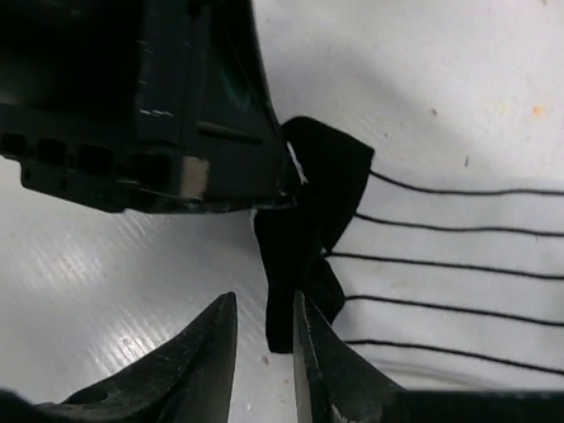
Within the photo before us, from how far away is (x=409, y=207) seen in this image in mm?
207

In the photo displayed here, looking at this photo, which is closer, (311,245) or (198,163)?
(198,163)

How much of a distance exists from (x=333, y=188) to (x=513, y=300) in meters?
0.08

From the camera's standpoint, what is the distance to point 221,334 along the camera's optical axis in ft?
0.41

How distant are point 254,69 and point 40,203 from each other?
0.12 metres

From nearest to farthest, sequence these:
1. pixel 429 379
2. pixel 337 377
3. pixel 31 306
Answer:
pixel 337 377
pixel 429 379
pixel 31 306

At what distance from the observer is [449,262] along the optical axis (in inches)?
7.84

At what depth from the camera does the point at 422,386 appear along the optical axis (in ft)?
0.61

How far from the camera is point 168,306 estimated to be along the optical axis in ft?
0.67

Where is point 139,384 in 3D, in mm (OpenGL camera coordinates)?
(-24, -29, -81)

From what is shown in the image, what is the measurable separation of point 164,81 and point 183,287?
0.12m

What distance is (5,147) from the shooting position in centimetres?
14.2

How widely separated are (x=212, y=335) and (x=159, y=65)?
0.06m

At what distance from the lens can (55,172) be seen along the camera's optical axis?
0.430 ft

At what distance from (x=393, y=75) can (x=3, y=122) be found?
15.8cm

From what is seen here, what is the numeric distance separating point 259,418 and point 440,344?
0.247 feet

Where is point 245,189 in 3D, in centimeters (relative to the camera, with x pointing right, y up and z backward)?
(-1.2, 0.7, -16.9)

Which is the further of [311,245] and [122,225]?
[122,225]

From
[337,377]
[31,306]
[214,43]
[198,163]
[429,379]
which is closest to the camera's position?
[337,377]

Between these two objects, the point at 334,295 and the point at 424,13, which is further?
the point at 424,13

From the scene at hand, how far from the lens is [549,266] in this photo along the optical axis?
7.68 inches

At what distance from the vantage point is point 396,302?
0.642 ft

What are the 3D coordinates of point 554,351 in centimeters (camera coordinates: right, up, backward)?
(10.3, -5.3, -18.5)
